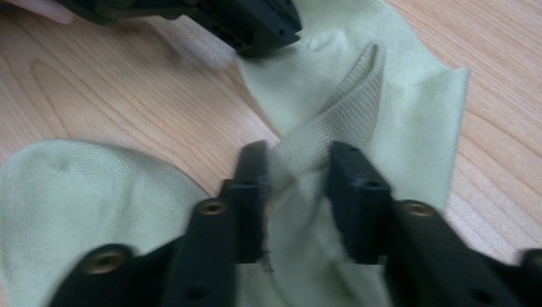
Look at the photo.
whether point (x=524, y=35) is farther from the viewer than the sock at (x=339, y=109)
yes

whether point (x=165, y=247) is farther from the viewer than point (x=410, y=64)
no

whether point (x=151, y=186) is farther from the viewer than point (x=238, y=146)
no

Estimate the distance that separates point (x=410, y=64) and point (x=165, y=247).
about 11.0 cm

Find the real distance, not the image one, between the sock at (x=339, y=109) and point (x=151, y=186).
about 6.9 cm

